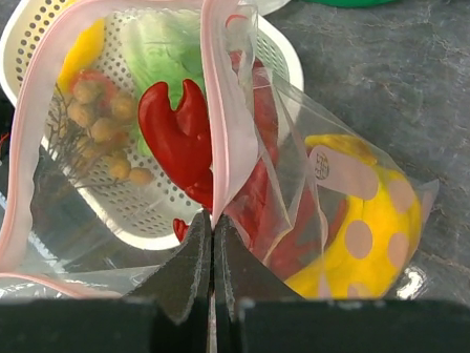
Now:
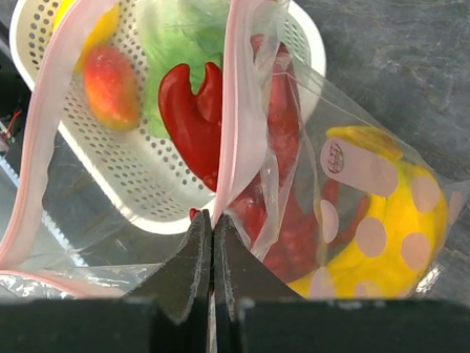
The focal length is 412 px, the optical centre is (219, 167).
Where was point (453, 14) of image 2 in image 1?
[420, 33]
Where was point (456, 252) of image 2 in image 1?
[434, 257]
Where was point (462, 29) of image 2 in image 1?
[428, 47]
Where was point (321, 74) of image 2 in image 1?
[300, 89]
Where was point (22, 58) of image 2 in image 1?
[10, 82]
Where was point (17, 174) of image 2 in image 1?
[5, 197]
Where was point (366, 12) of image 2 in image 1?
[340, 32]
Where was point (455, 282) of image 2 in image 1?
[434, 285]
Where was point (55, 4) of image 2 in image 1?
[41, 30]
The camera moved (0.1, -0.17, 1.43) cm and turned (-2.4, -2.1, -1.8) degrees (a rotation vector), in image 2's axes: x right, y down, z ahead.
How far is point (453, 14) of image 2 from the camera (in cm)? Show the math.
Same point in image 1: (420, 33)
Lens distortion: small
With the camera's turn undone = (420, 33) rotated by (2.4, 2.1, 1.8) degrees = (447, 18)
Shift in x = 447 - 453 = -6 px, too small to triangulate
Depth ~ 36.7 cm
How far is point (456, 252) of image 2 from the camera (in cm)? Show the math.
Same point in image 1: (434, 257)
Lens distortion: small
With the camera's turn undone = (434, 257) rotated by (2.4, 2.1, 1.8) degrees = (449, 248)
Shift in x = 449 - 456 = -7 px, too small to triangulate
Depth ~ 34.6 cm
